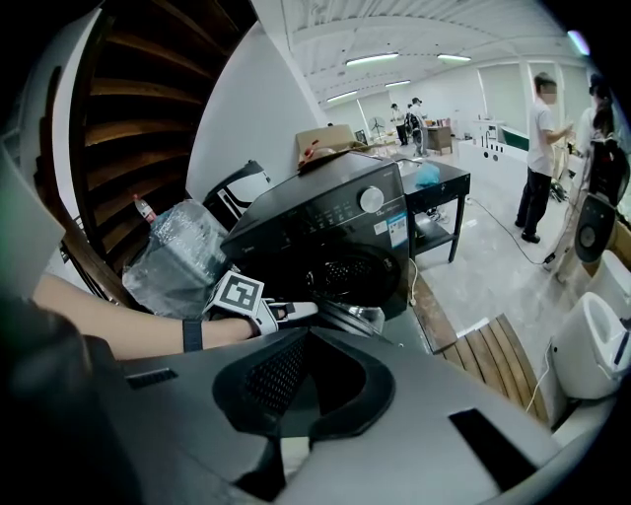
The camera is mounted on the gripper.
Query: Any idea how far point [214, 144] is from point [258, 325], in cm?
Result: Around 185.9 cm.
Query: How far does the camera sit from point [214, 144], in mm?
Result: Somewhere near 1189 mm.
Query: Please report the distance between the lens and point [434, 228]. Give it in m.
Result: 1.064 m.
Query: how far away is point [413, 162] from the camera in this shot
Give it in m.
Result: Around 1.094 m.
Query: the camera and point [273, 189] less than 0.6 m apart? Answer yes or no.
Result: no
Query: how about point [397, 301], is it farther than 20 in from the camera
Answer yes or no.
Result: yes
